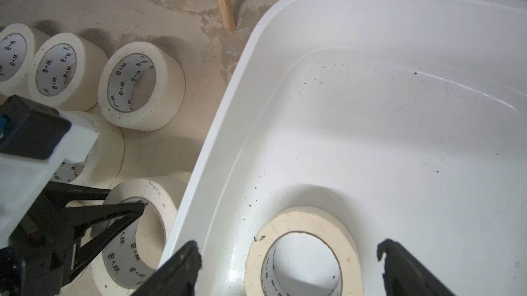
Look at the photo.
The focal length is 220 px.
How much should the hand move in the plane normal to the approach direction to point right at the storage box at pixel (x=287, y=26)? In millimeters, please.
left: 7; up: 80
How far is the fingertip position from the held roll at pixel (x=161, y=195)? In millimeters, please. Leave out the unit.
188
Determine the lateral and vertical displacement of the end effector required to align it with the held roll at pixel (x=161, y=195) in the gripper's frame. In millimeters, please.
left: 137; down: 66
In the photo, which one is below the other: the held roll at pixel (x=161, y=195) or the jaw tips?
the jaw tips
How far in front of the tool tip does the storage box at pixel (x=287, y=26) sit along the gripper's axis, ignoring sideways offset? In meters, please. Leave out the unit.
0.202
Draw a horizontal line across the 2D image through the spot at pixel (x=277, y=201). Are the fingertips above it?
no
